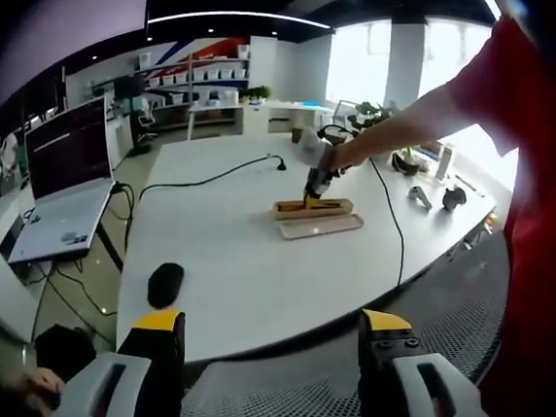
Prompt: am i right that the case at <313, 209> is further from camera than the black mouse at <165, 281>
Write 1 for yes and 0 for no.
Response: 1

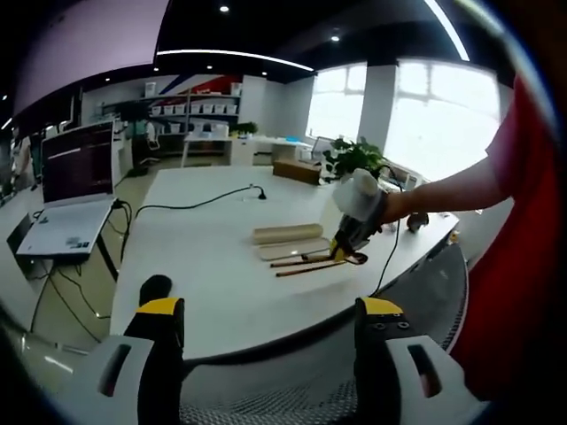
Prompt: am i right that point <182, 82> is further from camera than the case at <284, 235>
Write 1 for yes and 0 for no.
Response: 1

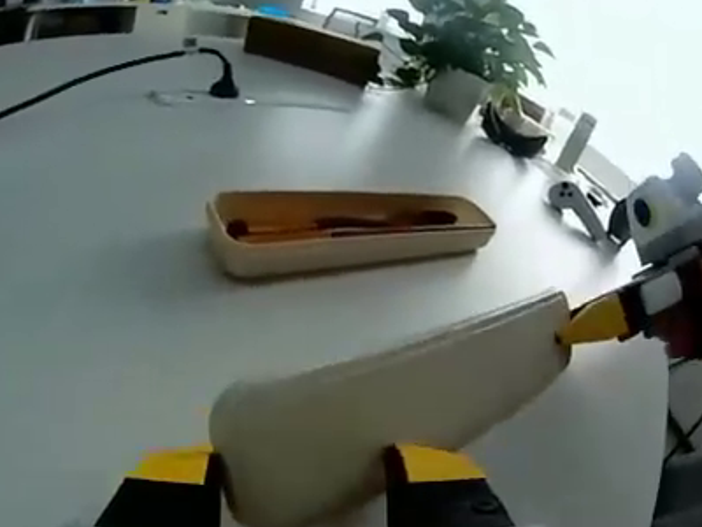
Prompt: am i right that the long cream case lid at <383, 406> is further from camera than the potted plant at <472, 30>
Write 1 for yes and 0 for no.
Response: 0

